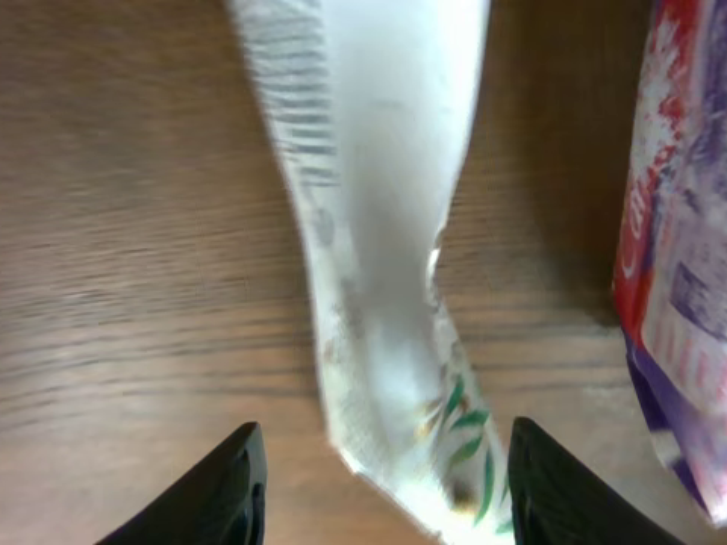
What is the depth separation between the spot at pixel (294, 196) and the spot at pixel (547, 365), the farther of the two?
2 cm
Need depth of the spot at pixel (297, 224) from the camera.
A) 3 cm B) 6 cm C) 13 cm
C)
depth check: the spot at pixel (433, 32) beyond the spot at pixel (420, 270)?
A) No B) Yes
A)
